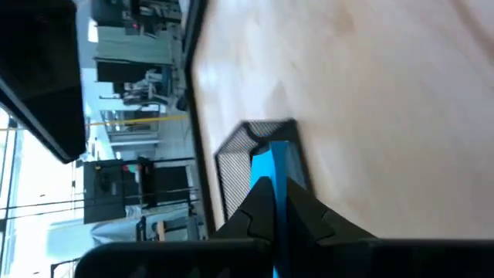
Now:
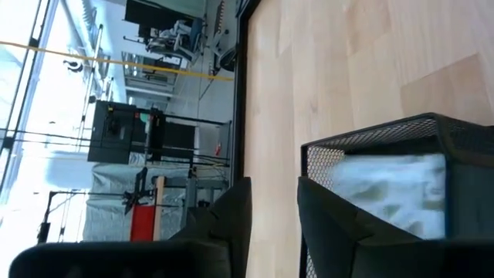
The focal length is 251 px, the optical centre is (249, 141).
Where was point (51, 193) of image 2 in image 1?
[52, 266]
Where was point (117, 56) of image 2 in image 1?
[97, 116]
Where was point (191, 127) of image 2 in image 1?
[181, 167]
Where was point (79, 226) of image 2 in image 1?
out of view
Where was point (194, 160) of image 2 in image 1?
[191, 198]
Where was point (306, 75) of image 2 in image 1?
[227, 105]
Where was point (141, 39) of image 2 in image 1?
[117, 95]
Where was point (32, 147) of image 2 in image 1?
[25, 224]
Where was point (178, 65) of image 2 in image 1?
[158, 111]
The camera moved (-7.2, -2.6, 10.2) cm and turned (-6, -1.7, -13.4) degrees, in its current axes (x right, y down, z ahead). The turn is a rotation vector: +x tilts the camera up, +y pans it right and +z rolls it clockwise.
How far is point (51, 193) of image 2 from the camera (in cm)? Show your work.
In image 1: (52, 266)
Lens distortion: small
Without the rotation = (52, 266) rotated by (6, 1.7, 13.4) degrees = (51, 188)
Parallax in y = 188 - 193 = -5 px, too small to triangulate
Depth by eye ≈ 281.9 cm
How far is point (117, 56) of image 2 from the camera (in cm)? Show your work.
In image 1: (97, 116)
Lens distortion: small
Without the rotation = (97, 116) rotated by (6, 1.7, 13.4) degrees = (117, 56)
Parallax in x = 117 - 117 = 0 px, too small to triangulate
Depth by eye ≈ 471.7 cm
